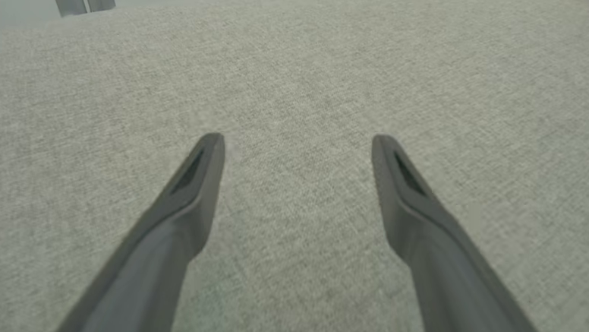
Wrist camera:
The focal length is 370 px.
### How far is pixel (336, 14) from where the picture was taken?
10.0 inches

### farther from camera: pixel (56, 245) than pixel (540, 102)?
no

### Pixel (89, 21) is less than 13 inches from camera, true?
yes

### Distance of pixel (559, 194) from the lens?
5.9 inches

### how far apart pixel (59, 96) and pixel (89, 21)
3.5 inches

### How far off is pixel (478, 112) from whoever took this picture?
7.2 inches

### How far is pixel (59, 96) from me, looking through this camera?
6.5 inches

